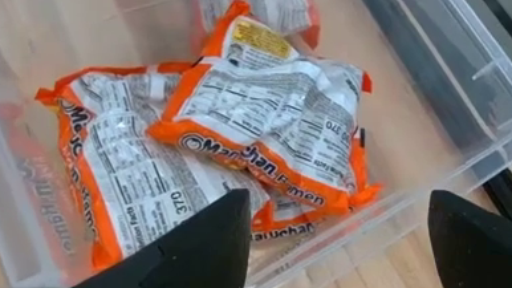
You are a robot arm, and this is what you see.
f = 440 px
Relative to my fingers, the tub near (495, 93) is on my right.
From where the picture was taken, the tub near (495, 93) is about 25.3 cm away.
